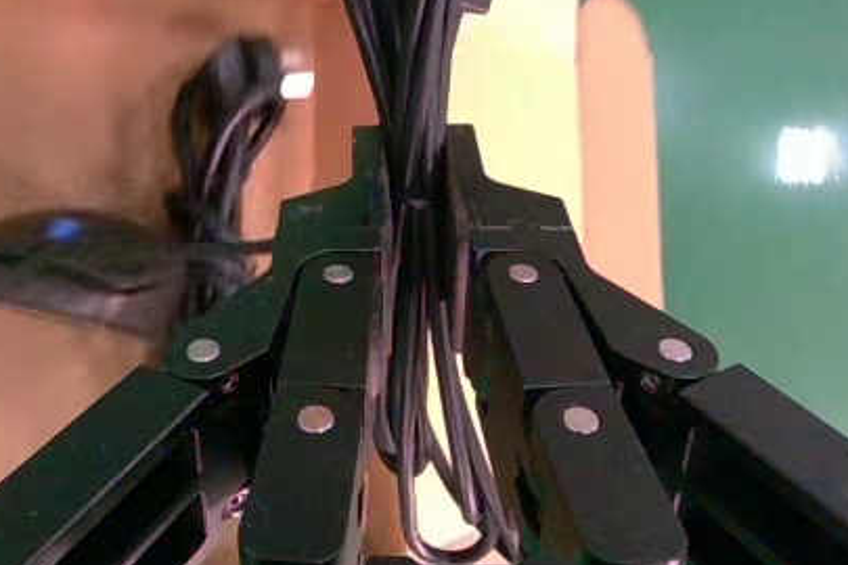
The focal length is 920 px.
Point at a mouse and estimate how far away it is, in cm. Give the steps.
Location: (70, 262)
Edges: (55, 314), (79, 210)
Size in pixels = sqrt((79 - 55)^2 + (314 - 210)^2) = 107 px
Real size ≈ 3.8 cm
Depth = focal length * real size / size in pixels = 920 * 3.8 / 107 = 32.7 cm
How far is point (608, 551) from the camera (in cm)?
7.4
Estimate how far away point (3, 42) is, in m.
0.33
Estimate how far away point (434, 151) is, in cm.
14.4
